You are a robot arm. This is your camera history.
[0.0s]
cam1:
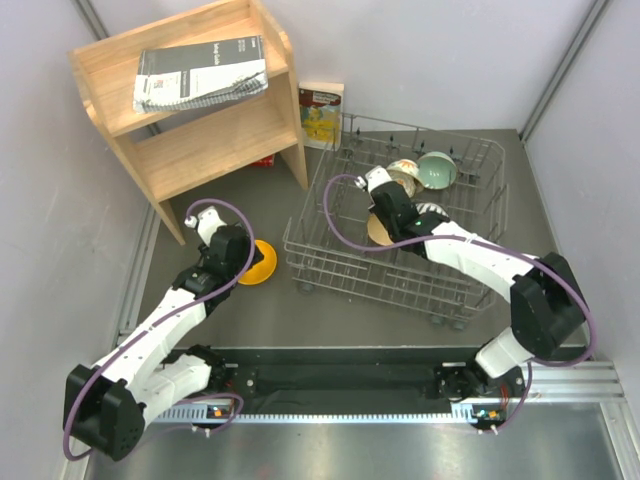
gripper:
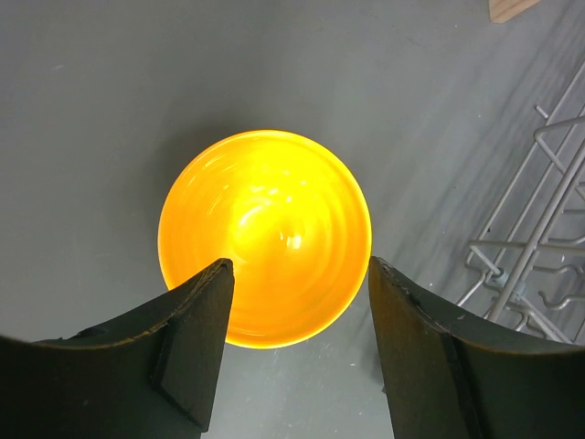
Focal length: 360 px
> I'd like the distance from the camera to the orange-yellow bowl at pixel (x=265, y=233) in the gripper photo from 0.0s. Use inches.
9.4
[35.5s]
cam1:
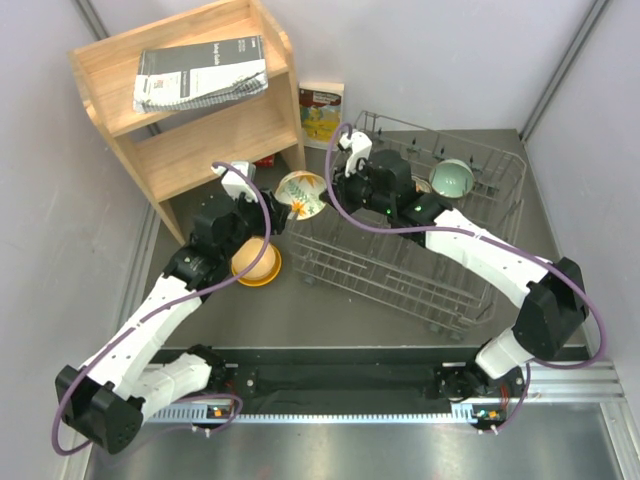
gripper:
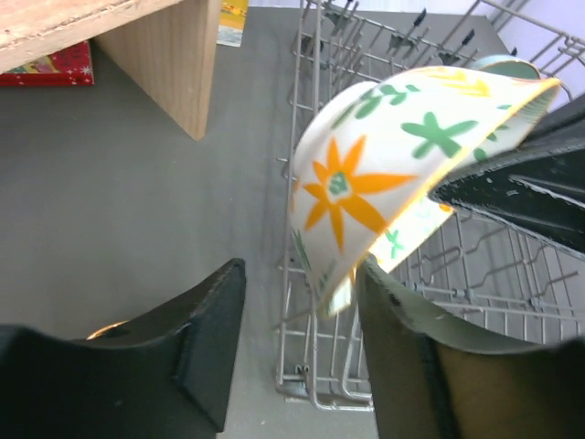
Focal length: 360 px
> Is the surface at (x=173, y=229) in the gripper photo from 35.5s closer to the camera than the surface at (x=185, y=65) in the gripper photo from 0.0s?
nope
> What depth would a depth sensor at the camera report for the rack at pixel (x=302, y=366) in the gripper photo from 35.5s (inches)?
14.8
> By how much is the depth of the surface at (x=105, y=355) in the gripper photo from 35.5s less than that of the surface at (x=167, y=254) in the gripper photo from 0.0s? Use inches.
5.5
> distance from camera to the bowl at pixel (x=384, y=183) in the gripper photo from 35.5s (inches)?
3.8
